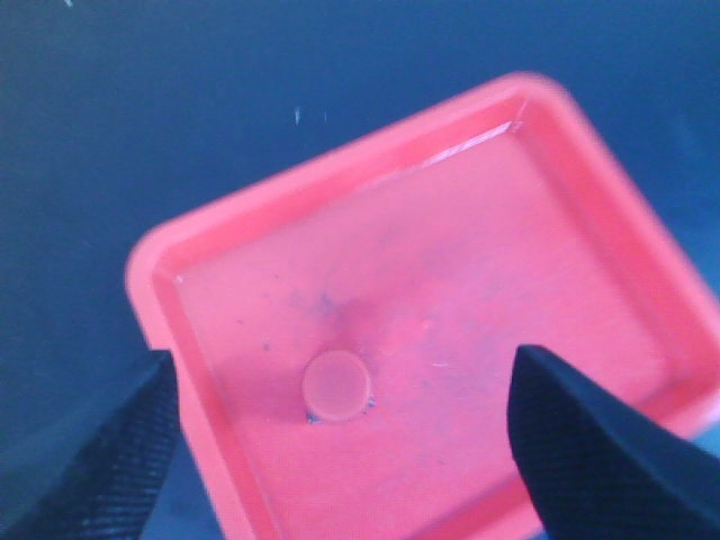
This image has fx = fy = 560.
Left or right of the gripper: the red tray located at x=476, y=230?
Right

How far past the fingertips, in the pointing direction, is the red tray located at x=476, y=230?
287 mm

